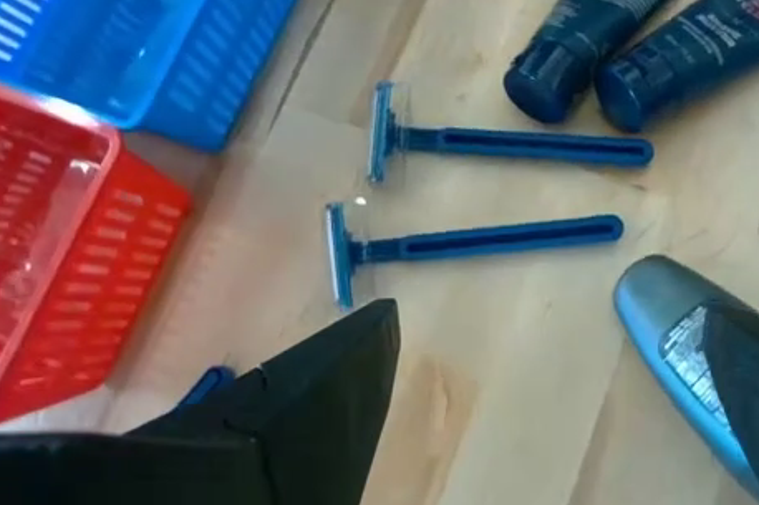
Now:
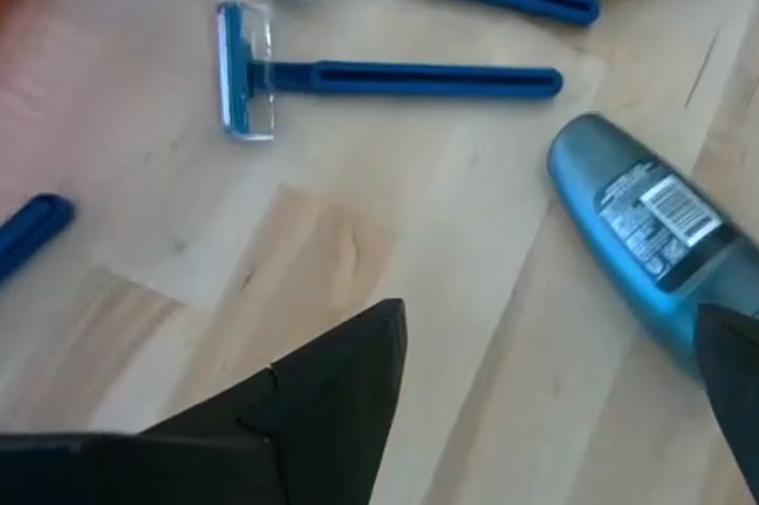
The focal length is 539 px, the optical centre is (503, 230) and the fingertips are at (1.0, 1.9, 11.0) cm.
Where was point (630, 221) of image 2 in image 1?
[694, 367]
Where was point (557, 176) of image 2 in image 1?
[624, 319]
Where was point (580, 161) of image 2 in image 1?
[644, 304]
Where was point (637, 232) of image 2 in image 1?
[702, 379]
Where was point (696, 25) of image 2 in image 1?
out of view
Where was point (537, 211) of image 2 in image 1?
[611, 352]
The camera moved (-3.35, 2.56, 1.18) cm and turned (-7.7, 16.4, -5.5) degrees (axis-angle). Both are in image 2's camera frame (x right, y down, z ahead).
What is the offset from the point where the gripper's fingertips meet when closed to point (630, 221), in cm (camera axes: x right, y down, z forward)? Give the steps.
Match in image 1: (694, 367)
Lens distortion: small
Without the rotation = (694, 367) rotated by (7.7, -16.4, 5.5) degrees = (520, 296)
Disparity in x = 520 − 630 = -110 px
Pixels from centre = 520 − 503 = 17 px
Depth = (focal length × move right − pixels from centre × move ahead) ÷ disparity = (539 × (-3.35) − 17 × 1.18) ÷ (-110) = (-1805.65 − 20.06) ÷ (-110) = -1825.71 ÷ (-110) = 16.6 cm
Right of the camera = (x − centre x) × depth ÷ focal length = (630 − 503) × 16.6 ÷ 539 = 3.9 cm
Down from the camera = (y − centre y) × depth ÷ focal length = (221 − 230) × 16.6 ÷ 539 = -0.3 cm
Offset = (right, down, depth) − fingertips = (3.9, -0.3, 16.6) − (1.0, 1.9, 11.0) = (2.9, -2.2, 5.6) cm
Between the fingers? no
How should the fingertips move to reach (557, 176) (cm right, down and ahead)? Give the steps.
Match in image 1: (624, 319)
Lens distortion: small
Without the rotation = (624, 319) rotated by (7.7, -16.4, 5.5) degrees = (462, 248)
Disparity in x = 462 − 557 = -95 px
Pixels from centre = 462 − 503 = -41 px
Depth = (focal length × move right − pixels from centre × move ahead) ÷ disparity = (539 × (-3.35) − (-41) × 1.18) ÷ (-95) = (-1805.65 − (-48.38)) ÷ (-95) = -1757.27 ÷ (-95) = 18.5 cm
Right of the camera = (x − centre x) × depth ÷ focal length = (557 − 503) × 18.5 ÷ 539 = 1.9 cm
Down from the camera = (y − centre y) × depth ÷ focal length = (176 − 230) × 18.5 ÷ 539 = -1.9 cm
Offset = (right, down, depth) − fingertips = (1.9, -1.9, 18.5) − (1.0, 1.9, 11.0) = (0.9, -3.8, 7.5) cm
Between the fingers? no
